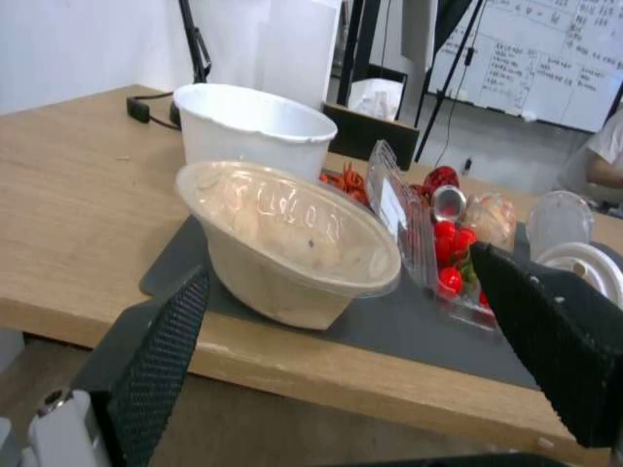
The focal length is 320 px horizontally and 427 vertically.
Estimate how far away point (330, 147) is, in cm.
69.9
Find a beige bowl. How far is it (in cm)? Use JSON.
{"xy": [295, 248], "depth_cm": 30.8}
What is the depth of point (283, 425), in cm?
102.0
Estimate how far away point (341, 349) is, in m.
0.256
